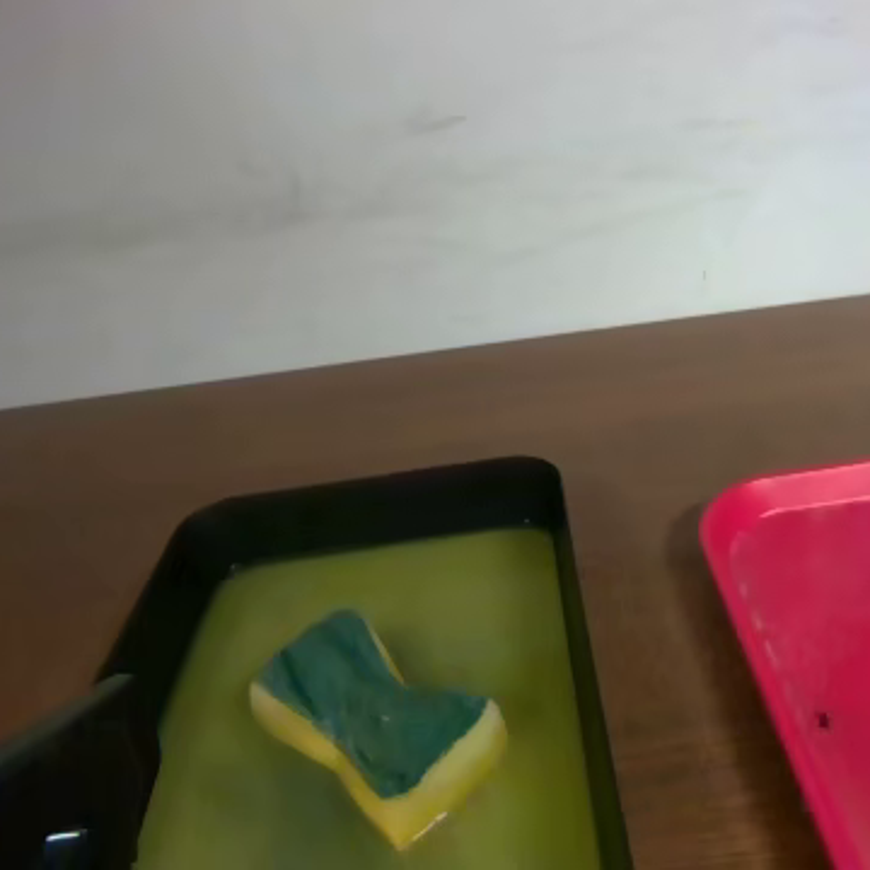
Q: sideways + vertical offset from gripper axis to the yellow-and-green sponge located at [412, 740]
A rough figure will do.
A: The sideways and vertical offset from the gripper's axis to the yellow-and-green sponge located at [412, 740] is 4 cm to the left and 14 cm down.
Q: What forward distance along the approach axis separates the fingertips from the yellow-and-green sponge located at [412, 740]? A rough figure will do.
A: Counting only the direction the gripper points, the yellow-and-green sponge located at [412, 740] is ahead of the jaw tips by 12 cm.
